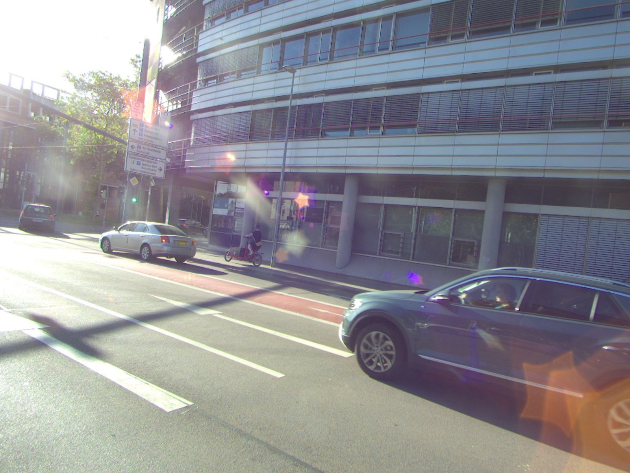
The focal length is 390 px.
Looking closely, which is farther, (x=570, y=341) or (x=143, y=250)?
(x=143, y=250)

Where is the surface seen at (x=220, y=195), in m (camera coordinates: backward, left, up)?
(-24.87, 5.85, 2.47)

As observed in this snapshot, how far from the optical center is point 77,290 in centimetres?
799

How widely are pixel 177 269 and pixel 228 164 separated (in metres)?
8.16

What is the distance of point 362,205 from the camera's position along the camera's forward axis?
17574 millimetres

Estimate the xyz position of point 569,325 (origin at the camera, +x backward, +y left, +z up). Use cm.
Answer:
(-362, -249, -83)

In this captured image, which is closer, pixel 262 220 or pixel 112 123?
pixel 262 220

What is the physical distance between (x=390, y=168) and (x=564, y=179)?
6.06 meters

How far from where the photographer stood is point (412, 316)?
4.48 meters

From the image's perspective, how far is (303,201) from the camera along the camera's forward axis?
1923cm

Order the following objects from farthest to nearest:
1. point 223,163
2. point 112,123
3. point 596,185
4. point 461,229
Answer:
point 112,123 > point 223,163 > point 461,229 > point 596,185

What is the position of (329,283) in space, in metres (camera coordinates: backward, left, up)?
(-14.36, -0.55, -1.69)

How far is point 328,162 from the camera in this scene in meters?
16.8

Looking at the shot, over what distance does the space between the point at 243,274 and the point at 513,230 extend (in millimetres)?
10206

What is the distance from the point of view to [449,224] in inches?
601

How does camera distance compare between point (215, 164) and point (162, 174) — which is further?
point (162, 174)

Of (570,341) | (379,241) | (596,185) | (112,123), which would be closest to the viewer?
(570,341)

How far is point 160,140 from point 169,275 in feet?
45.3

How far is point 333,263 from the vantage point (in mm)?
17171

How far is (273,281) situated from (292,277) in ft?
4.29

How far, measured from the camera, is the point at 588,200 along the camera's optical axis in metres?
12.5

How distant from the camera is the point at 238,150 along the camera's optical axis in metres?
20.3

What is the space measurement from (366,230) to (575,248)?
7.98 metres
